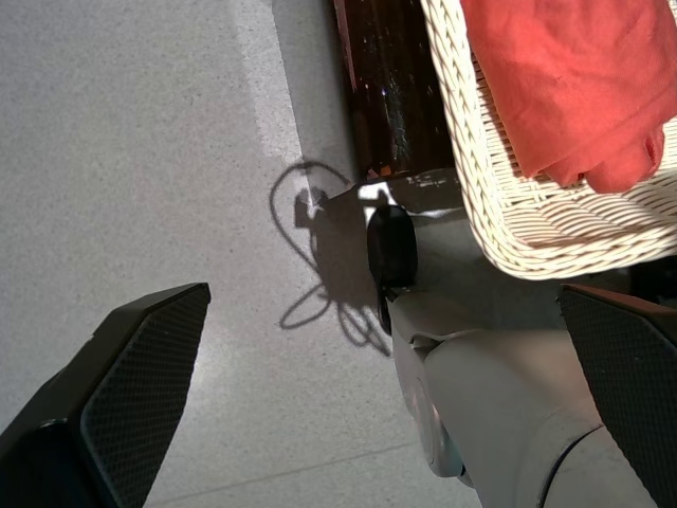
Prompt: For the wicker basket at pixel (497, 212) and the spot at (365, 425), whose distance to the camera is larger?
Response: I think the spot at (365, 425).

